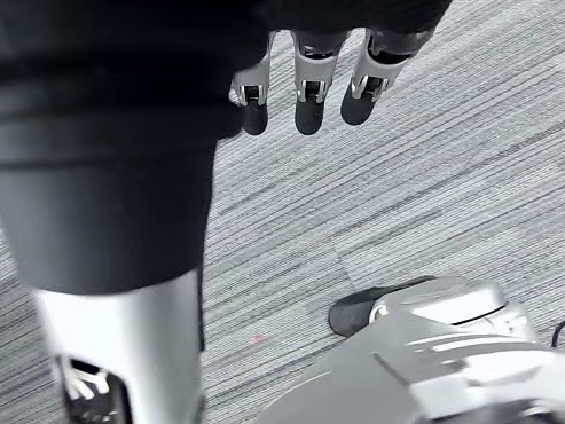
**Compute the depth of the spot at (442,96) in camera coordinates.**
0.603 m

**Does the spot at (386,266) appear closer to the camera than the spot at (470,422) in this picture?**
no

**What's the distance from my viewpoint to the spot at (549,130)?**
0.569 m

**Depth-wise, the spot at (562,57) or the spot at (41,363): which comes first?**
the spot at (562,57)

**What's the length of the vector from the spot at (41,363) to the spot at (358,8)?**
0.911 m

